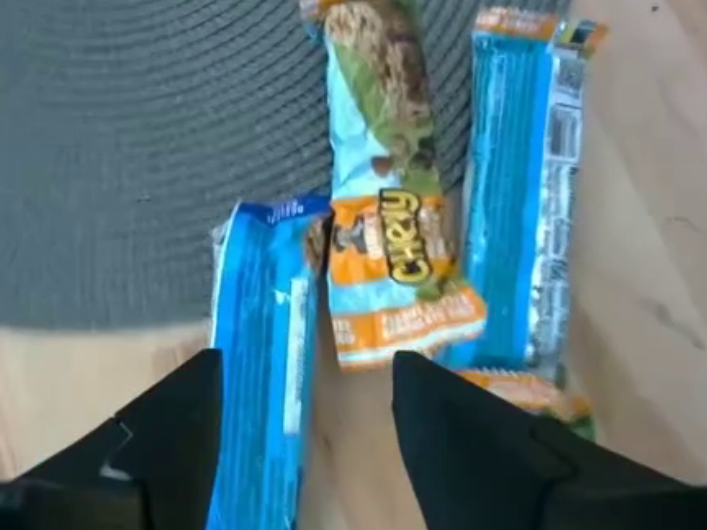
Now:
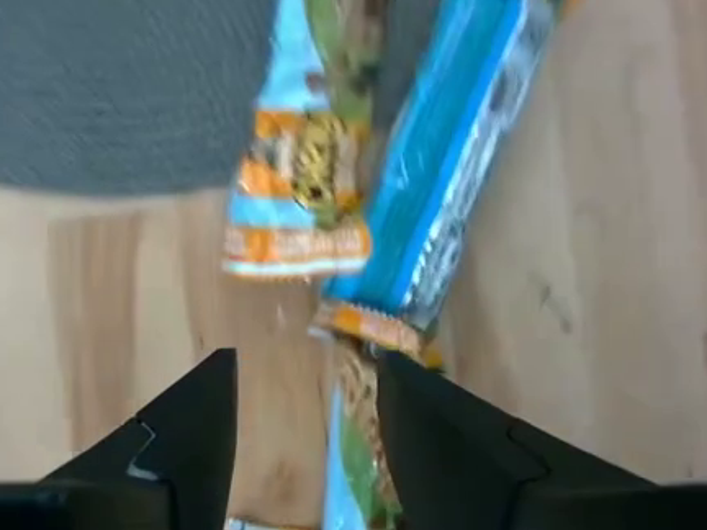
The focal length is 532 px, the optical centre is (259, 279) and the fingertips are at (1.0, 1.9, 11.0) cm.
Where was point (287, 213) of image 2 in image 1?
[387, 293]
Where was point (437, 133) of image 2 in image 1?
[510, 183]
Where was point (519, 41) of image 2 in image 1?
[559, 85]
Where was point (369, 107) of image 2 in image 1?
[436, 176]
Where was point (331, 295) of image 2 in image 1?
[448, 366]
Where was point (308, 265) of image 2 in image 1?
[423, 339]
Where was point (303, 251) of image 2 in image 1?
[414, 326]
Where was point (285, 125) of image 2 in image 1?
[364, 209]
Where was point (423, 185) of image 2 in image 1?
[511, 236]
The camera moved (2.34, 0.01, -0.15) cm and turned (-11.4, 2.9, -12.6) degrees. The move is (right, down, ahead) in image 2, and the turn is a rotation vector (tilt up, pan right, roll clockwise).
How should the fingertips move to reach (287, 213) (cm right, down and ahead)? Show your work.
In image 1: (387, 293)
Lens distortion: small
Corrected for the turn = (387, 293) rotated by (11.4, -2.9, 12.6) degrees = (366, 212)
Disparity in x = 366 − 287 = 79 px
Pixels from centre = 366 − 259 = 107 px
Depth = (focal length × move right − pixels from centre × move ahead) / disparity = (532 × 2.34 − 107 × (-0.15)) / 79 = (1244.88 − (-16.05)) / 79 = 1260.93 / 79 = 16.0 cm
Right of the camera = (x − centre x) × depth / focal length = (287 − 259) × 16.0 / 532 = 0.8 cm
Down from the camera = (y − centre y) × depth / focal length = (213 − 279) × 16.0 / 532 = -2.0 cm
From the fingertips = (right, down, depth) − fingertips = (0.8, -2.0, 16.0) − (1.0, 1.9, 11.0) = (-0.2, -3.9, 5.0) cm
Between the fingers? no
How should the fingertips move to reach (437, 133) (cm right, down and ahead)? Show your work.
In image 1: (510, 183)
Lens distortion: small
Corrected for the turn = (510, 183) rotated by (11.4, -2.9, 12.6) degrees = (515, 130)
Disparity in x = 515 − 437 = 78 px
Pixels from centre = 515 − 259 = 256 px
Depth = (focal length × move right − pixels from centre × move ahead) / disparity = (532 × 2.34 − 256 × (-0.15)) / 78 = (1244.88 − (-38.4)) / 78 = 1283.28 / 78 = 16.5 cm
Right of the camera = (x − centre x) × depth / focal length = (437 − 259) × 16.5 / 532 = 5.5 cm
Down from the camera = (y − centre y) × depth / focal length = (133 − 279) × 16.5 / 532 = -4.5 cm
From the fingertips = (right, down, depth) − fingertips = (5.5, -4.5, 16.5) − (1.0, 1.9, 11.0) = (4.5, -6.4, 5.5) cm
Between the fingers? no
